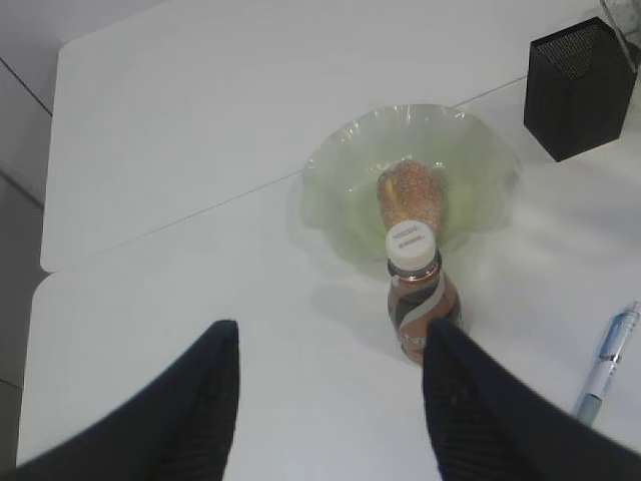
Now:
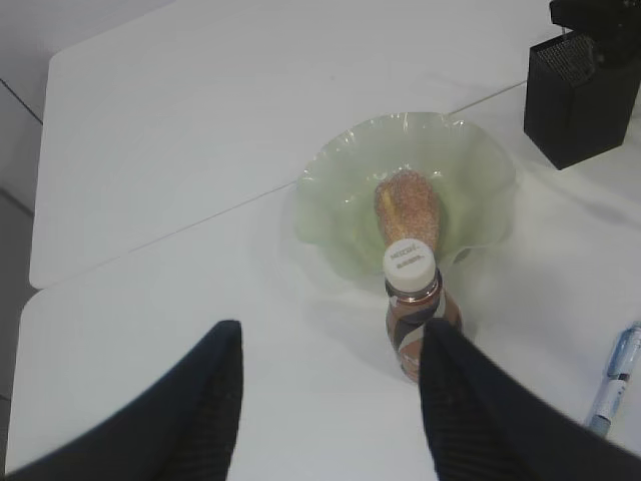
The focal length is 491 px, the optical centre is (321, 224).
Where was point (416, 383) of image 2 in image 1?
[417, 366]
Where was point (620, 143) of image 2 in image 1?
[617, 137]
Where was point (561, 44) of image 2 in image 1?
[561, 39]
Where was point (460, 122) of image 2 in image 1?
[461, 115]
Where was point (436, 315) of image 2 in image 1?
[435, 294]
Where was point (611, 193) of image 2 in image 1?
[607, 185]
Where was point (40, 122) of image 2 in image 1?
[50, 114]
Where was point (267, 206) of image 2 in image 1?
[273, 195]
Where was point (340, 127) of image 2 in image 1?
[344, 119]
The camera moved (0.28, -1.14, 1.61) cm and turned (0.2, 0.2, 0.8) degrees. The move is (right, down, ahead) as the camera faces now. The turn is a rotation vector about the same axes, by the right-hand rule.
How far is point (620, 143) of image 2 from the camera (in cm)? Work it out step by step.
In image 1: (617, 137)
Lens distortion: small
With the camera's turn undone = (617, 137) rotated by (-0.2, -0.2, -0.8) degrees = (613, 135)
Shift in y = 135 - 143 = -8 px, too small to triangulate
Depth: about 50.7 cm
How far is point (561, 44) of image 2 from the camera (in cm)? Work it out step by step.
In image 1: (561, 39)
Lens distortion: small
With the camera's turn undone = (561, 39) rotated by (-0.2, -0.2, -0.8) degrees = (556, 38)
Shift in y = 38 - 44 = -6 px, too small to triangulate
Depth: about 47.8 cm
